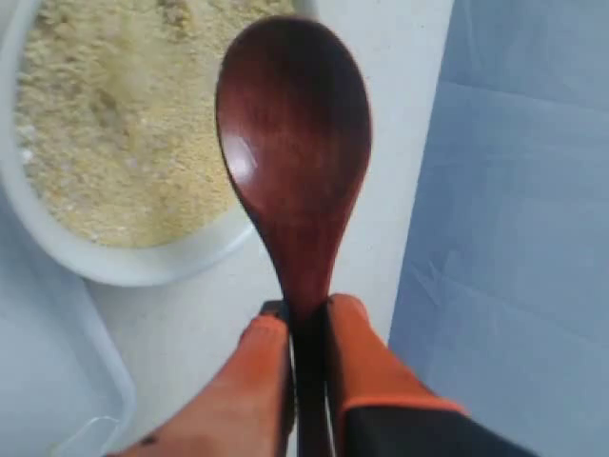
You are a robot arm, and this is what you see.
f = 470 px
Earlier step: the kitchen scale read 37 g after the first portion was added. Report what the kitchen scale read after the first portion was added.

The kitchen scale read 37 g after the first portion was added.

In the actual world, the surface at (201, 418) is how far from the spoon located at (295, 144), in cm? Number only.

6

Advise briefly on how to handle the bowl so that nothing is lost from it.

Keep it level to avoid spilling.

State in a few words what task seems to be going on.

Scooping grainy food with a spoon.

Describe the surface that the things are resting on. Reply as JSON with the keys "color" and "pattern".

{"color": "white", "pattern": "plain"}

